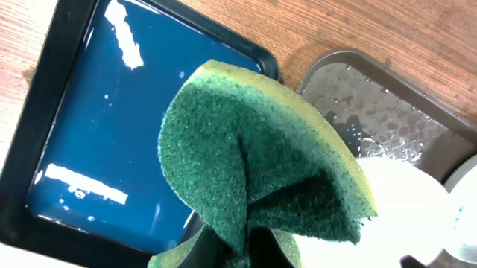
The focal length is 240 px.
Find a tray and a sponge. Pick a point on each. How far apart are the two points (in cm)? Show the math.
Tray: at (391, 122), depth ≈ 28.5 cm
Sponge: at (262, 170), depth ≈ 7.6 cm
Gap across the image ≈ 17.5 cm
Depth gap = 28.5 - 7.6 = 20.9 cm
Straight-line distance = √(gap across the image² + depth gap²) = √(17.5² + 20.9²) = 27.3 cm
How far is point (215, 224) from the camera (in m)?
0.074
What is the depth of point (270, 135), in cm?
7.5
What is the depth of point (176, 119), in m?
0.076
